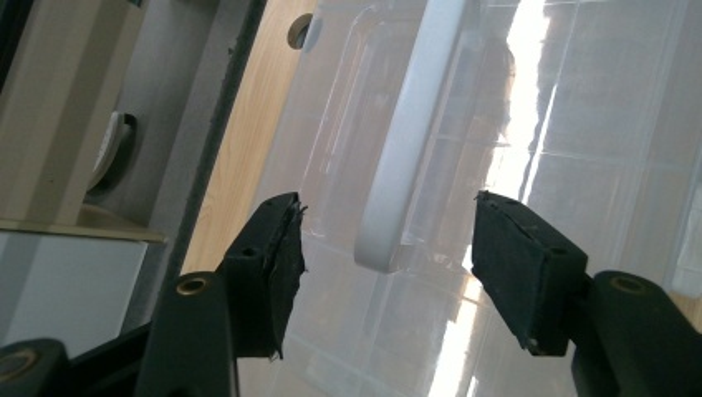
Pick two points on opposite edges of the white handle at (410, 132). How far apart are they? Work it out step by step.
True size: about 1.3 cm
Opposite edges: (390, 126), (428, 137)
Size in the image = sqrt((428 - 390)^2 + (137 - 126)^2) = 40 px
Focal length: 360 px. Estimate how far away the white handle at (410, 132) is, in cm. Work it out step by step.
Distance = focal length * true size / size in the image = 360 * 1.3 / 40 = 11.7 cm
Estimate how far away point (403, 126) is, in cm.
11.5
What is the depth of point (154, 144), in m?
1.616
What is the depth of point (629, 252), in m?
0.258
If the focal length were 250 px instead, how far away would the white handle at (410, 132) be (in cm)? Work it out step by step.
Distance = focal length * true size / size in the image = 250 * 1.3 / 40 = 8.1 cm
